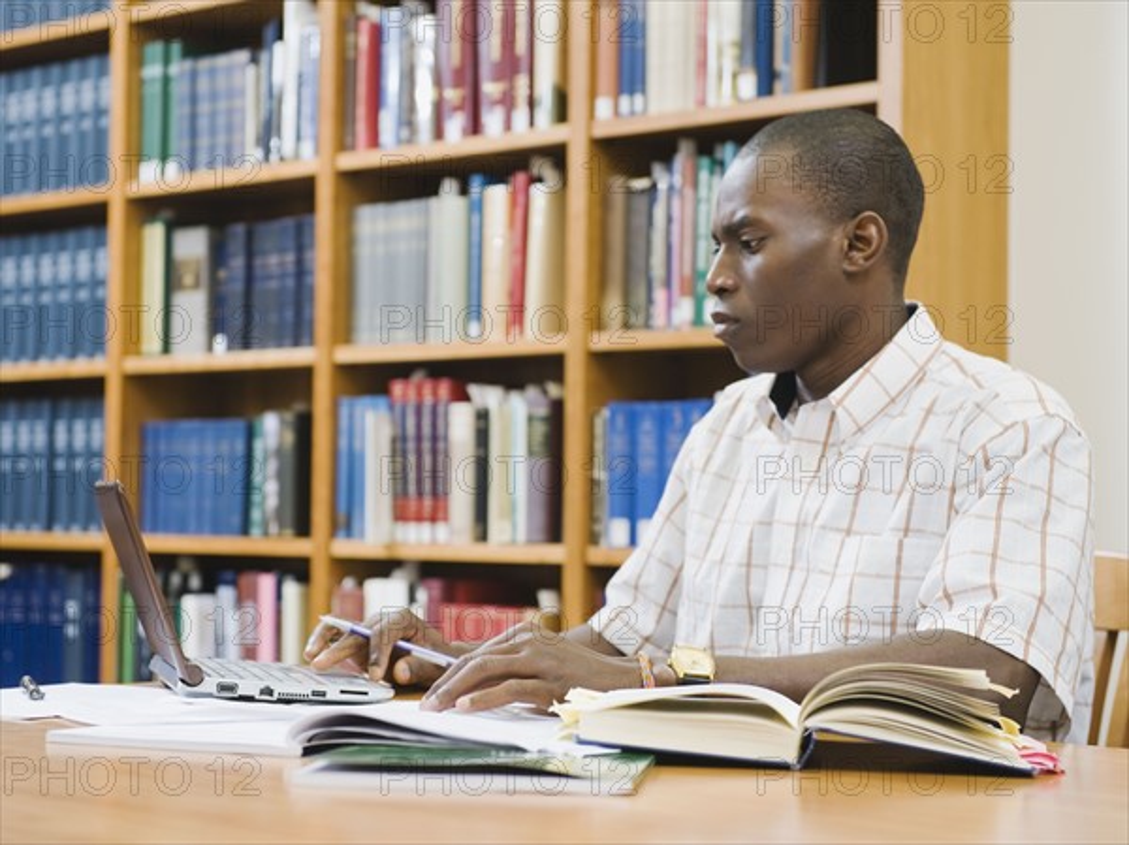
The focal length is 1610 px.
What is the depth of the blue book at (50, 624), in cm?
335.0
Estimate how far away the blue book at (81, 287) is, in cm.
331.6
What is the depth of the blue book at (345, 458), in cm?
293.0
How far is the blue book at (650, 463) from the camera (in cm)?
256.6
